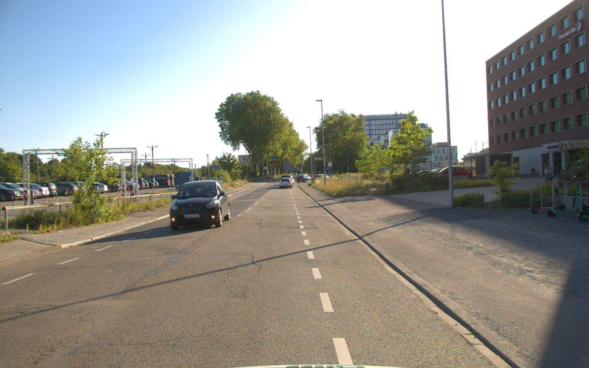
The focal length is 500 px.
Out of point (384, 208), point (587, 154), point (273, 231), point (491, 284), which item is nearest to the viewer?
point (491, 284)

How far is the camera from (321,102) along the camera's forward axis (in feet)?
160

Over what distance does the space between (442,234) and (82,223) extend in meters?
14.1

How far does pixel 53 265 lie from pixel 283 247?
447cm

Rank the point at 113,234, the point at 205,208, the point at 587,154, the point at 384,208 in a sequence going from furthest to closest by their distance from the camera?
1. the point at 587,154
2. the point at 384,208
3. the point at 205,208
4. the point at 113,234

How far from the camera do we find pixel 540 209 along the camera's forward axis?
52.6 feet

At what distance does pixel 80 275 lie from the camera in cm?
812

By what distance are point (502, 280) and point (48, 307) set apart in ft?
19.5

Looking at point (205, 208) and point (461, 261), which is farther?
point (205, 208)

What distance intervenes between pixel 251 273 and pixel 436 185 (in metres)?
31.0

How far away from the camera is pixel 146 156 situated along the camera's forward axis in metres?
49.2

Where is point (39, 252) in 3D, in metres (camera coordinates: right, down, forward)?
(-6.33, 1.66, 12.05)

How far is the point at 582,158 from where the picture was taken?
2402 centimetres

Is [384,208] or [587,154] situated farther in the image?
[587,154]

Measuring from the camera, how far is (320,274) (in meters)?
7.89

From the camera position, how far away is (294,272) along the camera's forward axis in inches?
315

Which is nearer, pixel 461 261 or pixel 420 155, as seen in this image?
pixel 461 261

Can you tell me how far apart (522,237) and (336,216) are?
869cm

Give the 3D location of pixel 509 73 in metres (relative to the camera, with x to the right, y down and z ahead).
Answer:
(33.87, -16.50, 79.93)

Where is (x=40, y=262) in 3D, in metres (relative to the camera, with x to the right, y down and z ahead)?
(-5.25, 1.57, 10.02)

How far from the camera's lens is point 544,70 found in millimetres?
68021

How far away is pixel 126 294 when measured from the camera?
21.0 ft

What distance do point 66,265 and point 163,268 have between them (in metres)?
2.27
